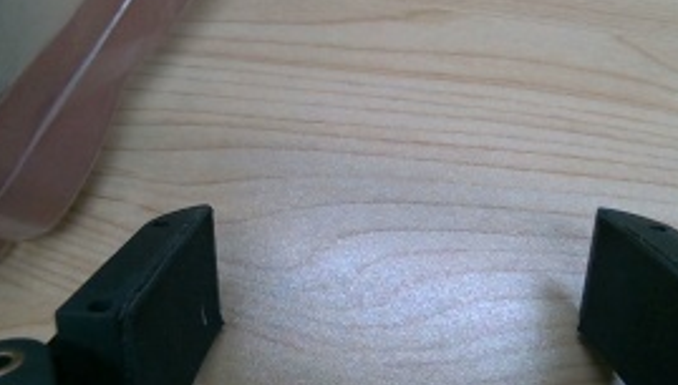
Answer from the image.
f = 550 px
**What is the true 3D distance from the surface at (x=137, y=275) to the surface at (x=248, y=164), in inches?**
Around 2.3 in

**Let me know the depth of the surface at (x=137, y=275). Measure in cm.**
Around 6.9 cm

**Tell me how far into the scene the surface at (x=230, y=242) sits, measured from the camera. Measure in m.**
Around 0.115 m

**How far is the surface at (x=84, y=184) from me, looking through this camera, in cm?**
Around 12.3 cm

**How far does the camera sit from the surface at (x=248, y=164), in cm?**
Around 12.4 cm

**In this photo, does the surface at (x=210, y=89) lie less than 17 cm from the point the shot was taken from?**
Yes

